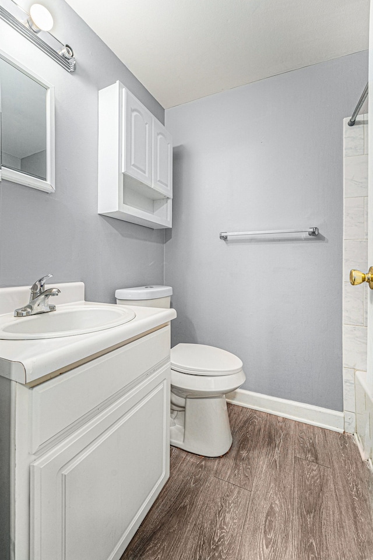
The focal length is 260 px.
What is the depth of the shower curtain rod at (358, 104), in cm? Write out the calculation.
Endpoints: (368, 83), (348, 125)
True size ≈ 24.4 cm
Apparent size = √((368 - 348)² + (125 - 83)²) = 47 px
Depth = focal length × true size / apparent size = 260 × 24.4 / 47 = 135.0 cm
